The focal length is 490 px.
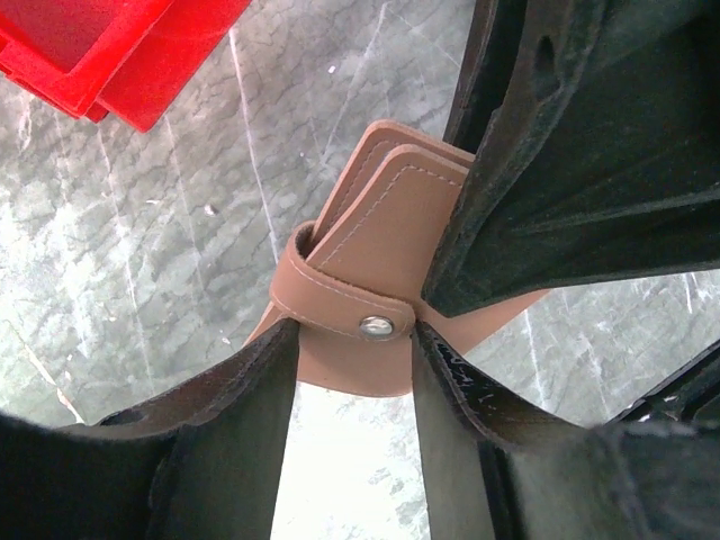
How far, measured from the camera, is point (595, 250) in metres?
0.111

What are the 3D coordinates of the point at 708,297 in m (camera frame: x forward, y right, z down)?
(0.278, 0.205, 0.016)

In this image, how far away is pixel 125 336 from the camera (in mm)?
253

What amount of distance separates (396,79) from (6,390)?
26.0cm

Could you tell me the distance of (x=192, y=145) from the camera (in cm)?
25.5

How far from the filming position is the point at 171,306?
0.255 meters

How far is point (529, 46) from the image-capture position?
0.243 ft

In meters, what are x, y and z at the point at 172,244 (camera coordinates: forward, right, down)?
(0.255, -0.097, -0.013)

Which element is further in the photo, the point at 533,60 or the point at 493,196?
the point at 493,196

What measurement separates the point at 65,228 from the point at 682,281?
13.42 inches

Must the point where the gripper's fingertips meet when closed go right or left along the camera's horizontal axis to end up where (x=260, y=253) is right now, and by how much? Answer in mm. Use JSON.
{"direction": "left", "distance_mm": 50}

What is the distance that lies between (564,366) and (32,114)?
12.32 inches

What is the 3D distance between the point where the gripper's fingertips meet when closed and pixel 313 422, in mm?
131

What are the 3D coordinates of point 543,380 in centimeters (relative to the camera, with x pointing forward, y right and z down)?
(27.1, 10.4, 6.3)

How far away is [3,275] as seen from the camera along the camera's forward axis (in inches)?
9.79

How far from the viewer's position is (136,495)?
0.052 meters

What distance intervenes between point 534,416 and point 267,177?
0.209m

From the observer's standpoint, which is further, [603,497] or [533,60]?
[533,60]

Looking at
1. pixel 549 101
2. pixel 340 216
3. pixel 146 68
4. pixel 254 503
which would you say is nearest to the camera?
pixel 549 101

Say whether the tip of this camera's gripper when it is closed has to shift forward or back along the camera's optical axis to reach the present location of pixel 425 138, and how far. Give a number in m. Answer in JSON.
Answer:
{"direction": "back", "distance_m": 0.034}

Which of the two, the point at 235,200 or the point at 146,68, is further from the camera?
the point at 235,200

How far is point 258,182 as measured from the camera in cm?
25.8

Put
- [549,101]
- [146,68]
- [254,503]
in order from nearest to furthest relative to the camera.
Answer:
1. [549,101]
2. [254,503]
3. [146,68]

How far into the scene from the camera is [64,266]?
25.1cm

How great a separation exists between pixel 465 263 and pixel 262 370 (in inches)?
2.07

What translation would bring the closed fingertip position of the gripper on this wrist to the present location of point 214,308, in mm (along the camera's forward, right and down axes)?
(107, -74, 2)

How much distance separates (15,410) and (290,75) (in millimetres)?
224
